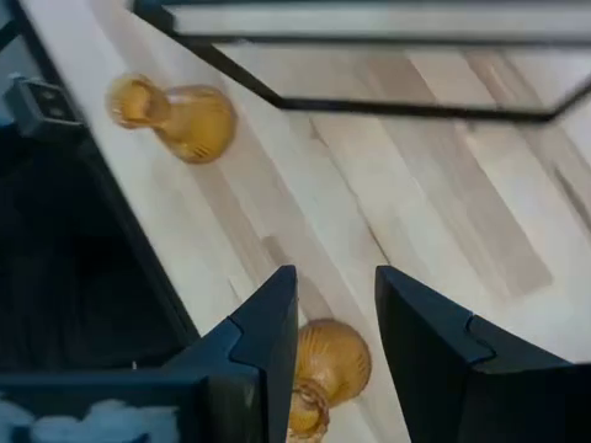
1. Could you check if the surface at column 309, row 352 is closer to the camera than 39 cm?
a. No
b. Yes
b
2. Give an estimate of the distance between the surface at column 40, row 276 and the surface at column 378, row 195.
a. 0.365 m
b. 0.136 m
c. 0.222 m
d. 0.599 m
a
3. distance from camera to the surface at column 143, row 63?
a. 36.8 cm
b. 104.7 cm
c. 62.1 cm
a
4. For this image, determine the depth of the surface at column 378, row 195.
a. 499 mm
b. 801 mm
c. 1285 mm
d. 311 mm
d
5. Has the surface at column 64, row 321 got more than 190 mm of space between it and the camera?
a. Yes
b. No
a
